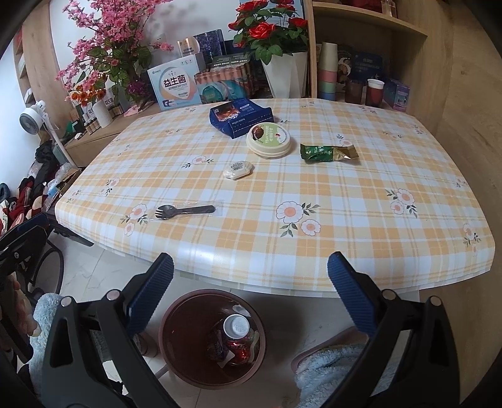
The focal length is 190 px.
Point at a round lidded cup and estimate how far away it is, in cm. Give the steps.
Pixel: (268, 139)
Endpoints: (246, 140), (290, 140)
Apparent size = 290 - 246 = 44 px
Actual size ≈ 8.5 cm
Distance from the camera = focal length * actual size / apparent size = 190 * 8.5 / 44 = 36.7 cm
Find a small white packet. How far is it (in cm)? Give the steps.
Pixel: (237, 169)
Endpoints: (223, 176), (252, 164)
Apparent size = sqrt((252 - 223)^2 + (176 - 164)^2) = 31 px
Actual size ≈ 5.4 cm
Distance from the camera = focal length * actual size / apparent size = 190 * 5.4 / 31 = 33.1 cm
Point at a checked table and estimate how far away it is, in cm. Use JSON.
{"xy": [345, 204], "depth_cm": 26.9}
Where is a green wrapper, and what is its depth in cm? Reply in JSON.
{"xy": [326, 153], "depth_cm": 32.3}
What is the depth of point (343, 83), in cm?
64.8
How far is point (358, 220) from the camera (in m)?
0.247
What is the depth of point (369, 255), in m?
0.210
